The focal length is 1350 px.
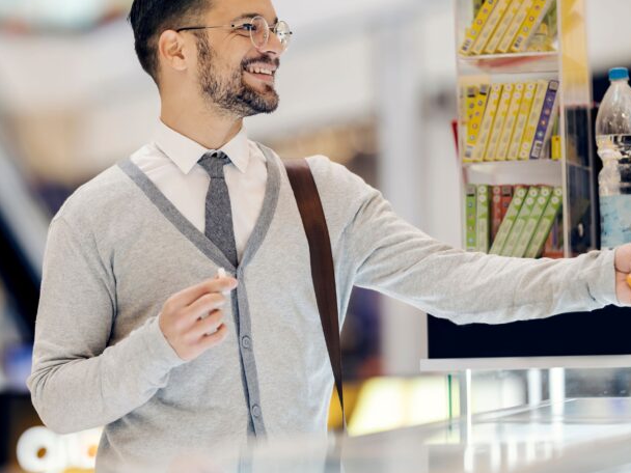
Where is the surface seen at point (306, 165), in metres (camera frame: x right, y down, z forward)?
(-0.02, -0.14, 2.68)

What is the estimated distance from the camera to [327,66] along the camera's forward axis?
11.5m

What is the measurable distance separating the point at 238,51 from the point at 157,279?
493 mm

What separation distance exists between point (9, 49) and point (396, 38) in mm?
4380

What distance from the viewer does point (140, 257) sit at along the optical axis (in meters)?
2.46

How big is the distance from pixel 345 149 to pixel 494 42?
8.45 meters

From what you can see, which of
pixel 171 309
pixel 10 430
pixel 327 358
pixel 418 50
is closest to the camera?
pixel 171 309

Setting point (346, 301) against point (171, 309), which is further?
point (346, 301)

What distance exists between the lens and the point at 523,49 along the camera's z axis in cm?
295

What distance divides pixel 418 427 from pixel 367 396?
5.40 metres

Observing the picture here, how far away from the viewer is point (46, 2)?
1342 centimetres

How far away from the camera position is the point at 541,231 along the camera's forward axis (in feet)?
9.50

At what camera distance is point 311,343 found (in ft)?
8.31

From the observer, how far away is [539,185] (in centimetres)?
295

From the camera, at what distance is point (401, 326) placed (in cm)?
1119

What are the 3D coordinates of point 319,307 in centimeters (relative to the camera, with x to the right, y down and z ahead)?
(1, 13, 254)

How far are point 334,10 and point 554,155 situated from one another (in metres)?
8.56

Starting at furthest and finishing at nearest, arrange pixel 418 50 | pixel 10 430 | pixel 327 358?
1. pixel 418 50
2. pixel 10 430
3. pixel 327 358

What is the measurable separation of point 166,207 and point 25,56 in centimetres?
1140

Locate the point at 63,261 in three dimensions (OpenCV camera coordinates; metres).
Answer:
(-0.45, 0.05, 2.43)

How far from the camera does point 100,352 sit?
8.02 ft

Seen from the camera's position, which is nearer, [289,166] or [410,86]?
[289,166]

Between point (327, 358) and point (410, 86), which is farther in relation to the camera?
point (410, 86)
